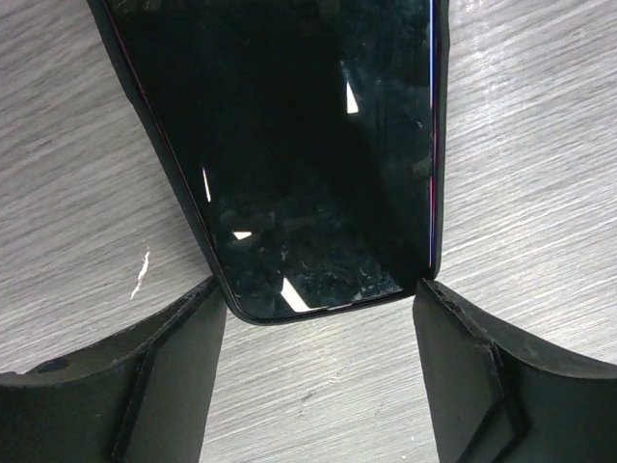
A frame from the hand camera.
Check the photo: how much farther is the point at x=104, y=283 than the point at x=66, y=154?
1.2 inches
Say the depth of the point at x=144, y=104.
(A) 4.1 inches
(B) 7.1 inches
(A) 4.1 inches
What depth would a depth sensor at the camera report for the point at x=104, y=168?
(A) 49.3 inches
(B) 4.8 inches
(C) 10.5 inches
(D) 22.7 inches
(B) 4.8 inches
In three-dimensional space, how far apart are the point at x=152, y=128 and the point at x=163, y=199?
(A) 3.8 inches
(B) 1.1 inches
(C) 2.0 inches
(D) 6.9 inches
(B) 1.1 inches
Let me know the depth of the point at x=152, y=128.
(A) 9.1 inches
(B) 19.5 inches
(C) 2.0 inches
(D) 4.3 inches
(D) 4.3 inches
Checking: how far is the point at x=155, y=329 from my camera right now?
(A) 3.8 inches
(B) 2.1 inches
(A) 3.8 inches
